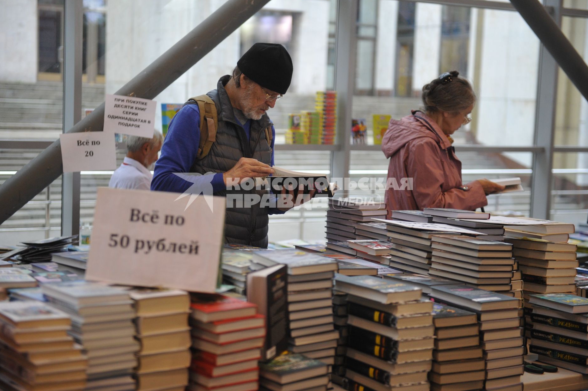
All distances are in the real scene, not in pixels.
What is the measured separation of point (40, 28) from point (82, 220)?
1.41 m

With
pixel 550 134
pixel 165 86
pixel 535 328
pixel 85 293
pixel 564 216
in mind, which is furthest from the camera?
pixel 564 216

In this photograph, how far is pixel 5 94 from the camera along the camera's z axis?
4.18m

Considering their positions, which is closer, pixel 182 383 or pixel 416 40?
pixel 182 383

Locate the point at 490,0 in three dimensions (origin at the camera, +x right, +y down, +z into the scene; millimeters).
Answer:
(1687, -1668, 4801)

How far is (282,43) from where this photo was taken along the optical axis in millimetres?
7370

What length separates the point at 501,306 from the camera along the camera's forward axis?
68.3 inches

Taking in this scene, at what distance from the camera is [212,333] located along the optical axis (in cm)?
128

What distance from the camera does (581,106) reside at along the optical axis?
274 inches

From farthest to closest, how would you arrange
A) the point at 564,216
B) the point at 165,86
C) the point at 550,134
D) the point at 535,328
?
the point at 564,216 > the point at 550,134 > the point at 165,86 > the point at 535,328

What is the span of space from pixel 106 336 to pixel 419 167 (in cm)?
184

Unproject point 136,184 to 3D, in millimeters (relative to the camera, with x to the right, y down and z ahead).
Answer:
(-1009, -69, 3574)

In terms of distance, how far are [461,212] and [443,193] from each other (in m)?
0.46

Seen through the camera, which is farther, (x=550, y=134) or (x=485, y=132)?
(x=485, y=132)

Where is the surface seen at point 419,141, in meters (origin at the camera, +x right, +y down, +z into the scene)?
(0.61, -0.26, 2.70)

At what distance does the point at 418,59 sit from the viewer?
8.58 meters

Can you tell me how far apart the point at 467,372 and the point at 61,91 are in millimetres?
3070

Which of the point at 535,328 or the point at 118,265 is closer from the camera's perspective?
the point at 118,265

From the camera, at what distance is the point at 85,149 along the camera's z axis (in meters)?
2.59

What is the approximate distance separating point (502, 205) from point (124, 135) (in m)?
5.58

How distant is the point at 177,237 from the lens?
1357 mm

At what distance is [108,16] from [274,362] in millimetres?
4046

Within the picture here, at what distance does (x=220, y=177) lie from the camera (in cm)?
217
